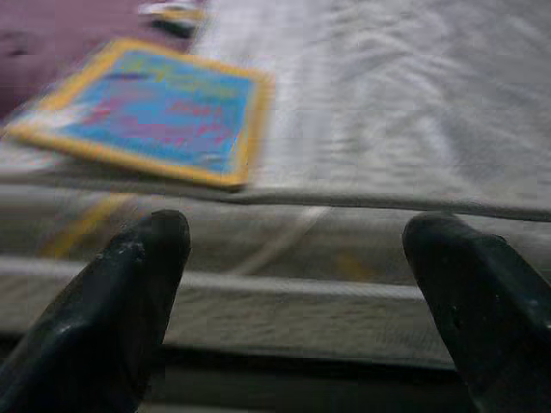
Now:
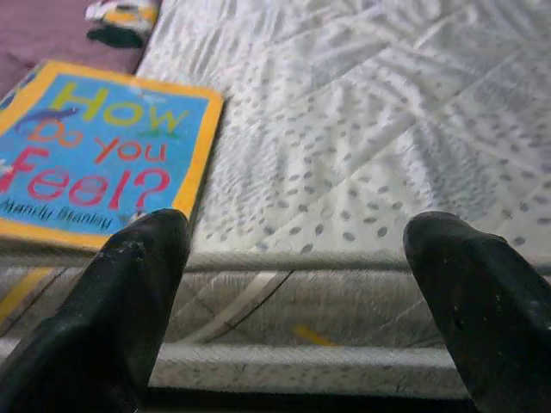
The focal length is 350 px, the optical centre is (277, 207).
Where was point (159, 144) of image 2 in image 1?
[216, 107]
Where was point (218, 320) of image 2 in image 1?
[269, 247]
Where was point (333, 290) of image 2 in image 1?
[369, 226]
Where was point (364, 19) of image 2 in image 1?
[384, 33]
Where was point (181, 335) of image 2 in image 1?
[235, 261]
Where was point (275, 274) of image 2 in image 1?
[319, 211]
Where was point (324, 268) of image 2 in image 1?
[362, 207]
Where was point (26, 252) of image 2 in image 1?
[106, 177]
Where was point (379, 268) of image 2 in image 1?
[411, 209]
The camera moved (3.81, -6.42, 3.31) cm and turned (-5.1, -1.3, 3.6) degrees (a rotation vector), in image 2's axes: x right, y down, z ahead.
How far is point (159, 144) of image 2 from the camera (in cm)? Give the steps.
Match in image 1: (216, 107)
Lens distortion: small
With the camera's turn undone = (216, 107) rotated by (5.1, 1.3, -3.6) degrees = (215, 77)
Parallax in y = 77 - 144 = -67 px
Pixels from centre = 77 - 207 = -130 px
Depth = (focal length · move down - pixels from centre · move ahead) / parallax = (350 · (-6.42) - (-130) · 3.31) / (-67) = (-2247 - (-430.3)) / (-67) = -1816.7 / (-67) = 27.1 cm
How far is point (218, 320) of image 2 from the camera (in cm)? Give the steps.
Match in image 1: (269, 247)
Lens distortion: small
With the camera's turn undone = (269, 247) rotated by (5.1, 1.3, -3.6) degrees = (279, 216)
Parallax in y = 216 - 320 = -104 px
Pixels from centre = 216 - 207 = 9 px
Depth = (focal length · move down - pixels from centre · move ahead) / parallax = (350 · (-6.42) - 9 · 3.31) / (-104) = (-2247 - 29.79) / (-104) = -2276.79 / (-104) = 21.9 cm
